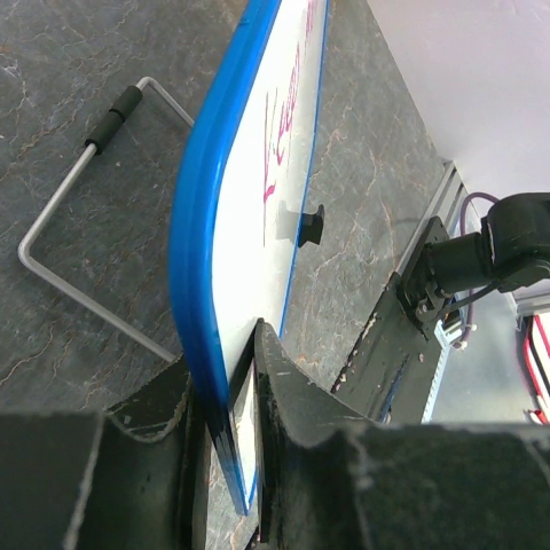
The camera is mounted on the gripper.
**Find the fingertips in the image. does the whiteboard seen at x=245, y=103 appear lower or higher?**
higher

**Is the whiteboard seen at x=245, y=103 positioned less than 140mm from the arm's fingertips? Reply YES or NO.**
YES

